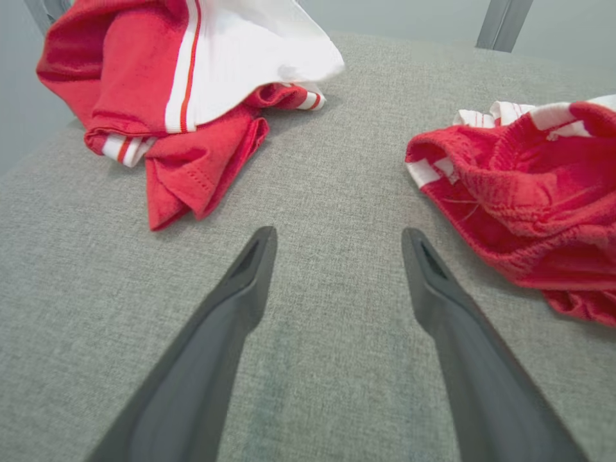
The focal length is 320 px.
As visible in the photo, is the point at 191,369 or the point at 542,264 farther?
the point at 542,264

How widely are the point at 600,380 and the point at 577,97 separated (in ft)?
0.793

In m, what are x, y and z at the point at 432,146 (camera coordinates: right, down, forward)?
(0.066, -0.045, 0.161)

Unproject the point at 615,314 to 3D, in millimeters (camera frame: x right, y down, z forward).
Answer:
(128, 35, 119)

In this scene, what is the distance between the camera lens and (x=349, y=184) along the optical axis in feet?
0.601

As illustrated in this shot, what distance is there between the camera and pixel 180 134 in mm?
189

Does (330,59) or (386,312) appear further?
(330,59)

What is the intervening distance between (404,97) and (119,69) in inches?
7.95

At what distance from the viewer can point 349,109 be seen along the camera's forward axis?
23.1 centimetres

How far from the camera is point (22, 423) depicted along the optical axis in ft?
0.413

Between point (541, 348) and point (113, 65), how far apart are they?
11.41 inches

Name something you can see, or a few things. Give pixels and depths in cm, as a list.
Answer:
- shorts (593, 193): 11.3 cm

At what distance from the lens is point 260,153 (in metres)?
0.203

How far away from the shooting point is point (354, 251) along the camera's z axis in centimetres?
15.7

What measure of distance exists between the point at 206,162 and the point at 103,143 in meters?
0.071

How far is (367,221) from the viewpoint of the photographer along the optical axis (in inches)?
6.60

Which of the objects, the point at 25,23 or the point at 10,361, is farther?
the point at 25,23

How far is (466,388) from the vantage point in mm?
61
